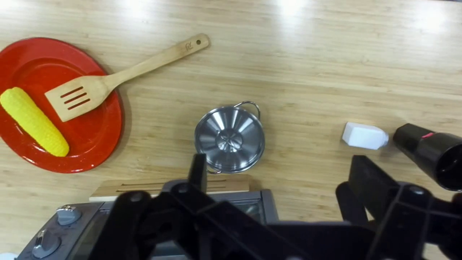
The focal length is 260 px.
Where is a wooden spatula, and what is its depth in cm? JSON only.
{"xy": [76, 96], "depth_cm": 46.4}
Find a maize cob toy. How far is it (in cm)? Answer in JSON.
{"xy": [21, 108], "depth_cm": 46.7}
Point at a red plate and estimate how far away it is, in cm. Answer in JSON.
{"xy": [42, 61], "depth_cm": 47.0}
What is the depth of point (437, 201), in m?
0.116
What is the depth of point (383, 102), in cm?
47.3
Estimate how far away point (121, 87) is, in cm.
48.6
